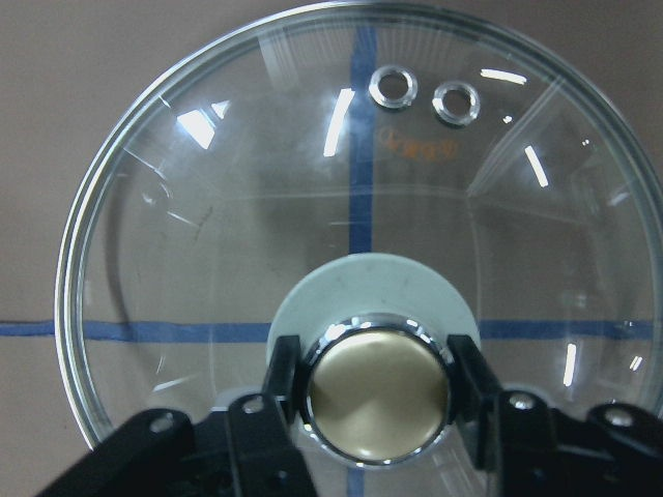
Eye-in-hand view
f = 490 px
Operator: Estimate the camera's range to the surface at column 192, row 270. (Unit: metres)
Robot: 0.216 metres
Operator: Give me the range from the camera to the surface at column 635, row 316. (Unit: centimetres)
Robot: 22.4 centimetres
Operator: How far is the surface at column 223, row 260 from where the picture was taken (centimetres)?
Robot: 21.5 centimetres
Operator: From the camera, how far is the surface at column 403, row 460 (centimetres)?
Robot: 12.8 centimetres
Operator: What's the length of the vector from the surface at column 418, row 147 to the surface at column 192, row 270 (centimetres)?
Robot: 11.2 centimetres
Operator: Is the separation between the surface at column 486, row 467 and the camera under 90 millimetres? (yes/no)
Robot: No
